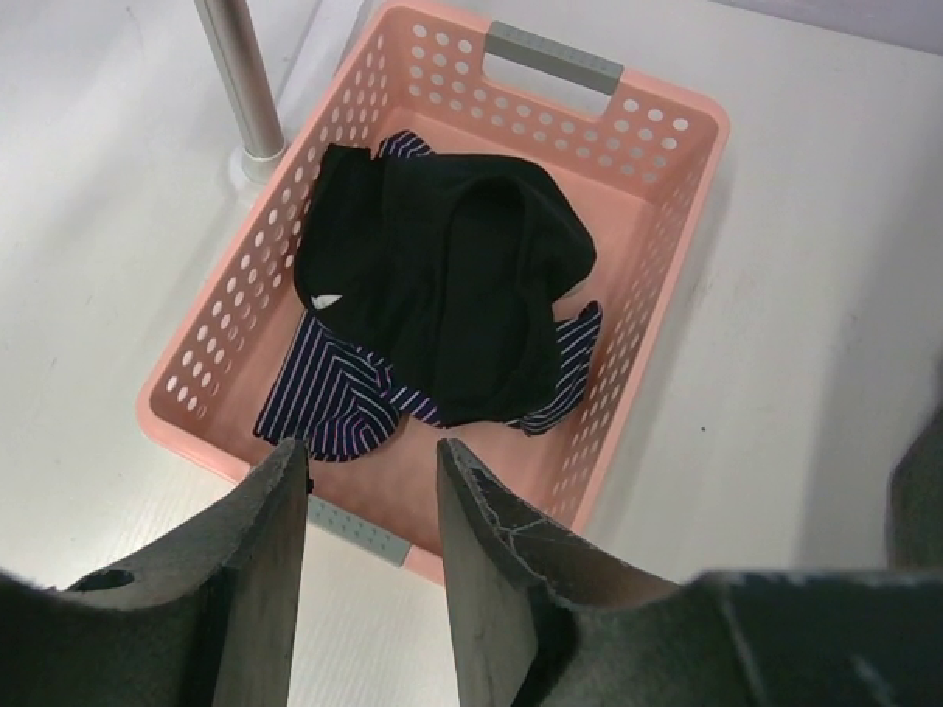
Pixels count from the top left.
is the cloth located at (446, 244) left or right of the basket located at (629, 159) in this picture?
Answer: Left
Would a 0.32 metres advance along the gripper axis move the fingertips beyond the level of the cloth located at (446, 244)? (Y/N)
Answer: Y
